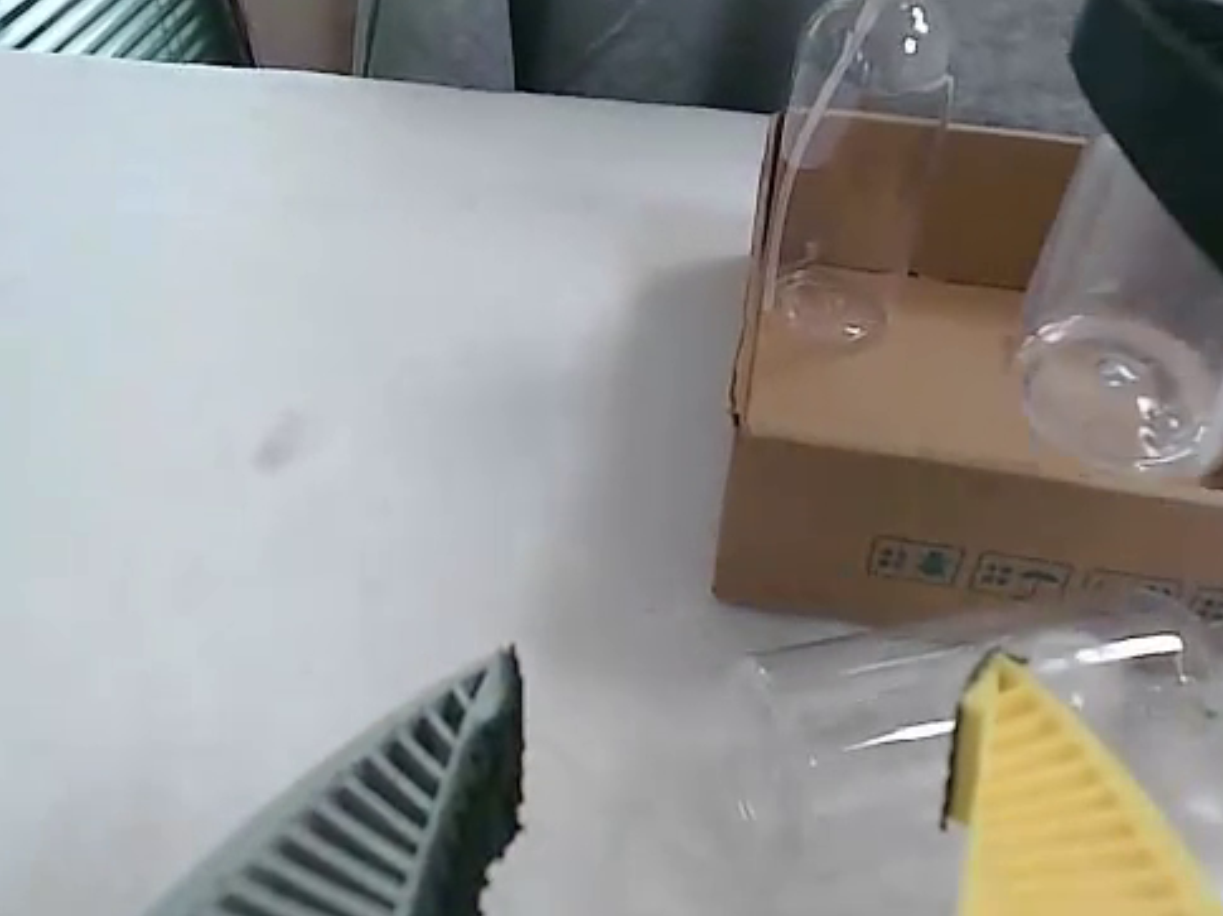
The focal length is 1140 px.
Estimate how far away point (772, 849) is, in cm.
24.8
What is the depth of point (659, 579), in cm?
30.0
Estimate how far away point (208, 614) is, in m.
0.287
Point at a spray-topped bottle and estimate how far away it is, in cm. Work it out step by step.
Location: (878, 46)
Opposite edges: (795, 75), (948, 104)
Size in the image = √((948 - 795)² + (104 - 75)²) = 156 px
Real size ≈ 4.3 cm
Depth = focal length · real size / size in the image = 1140 · 4.3 / 156 = 31.4 cm
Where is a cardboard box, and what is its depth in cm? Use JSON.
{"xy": [893, 493], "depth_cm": 25.6}
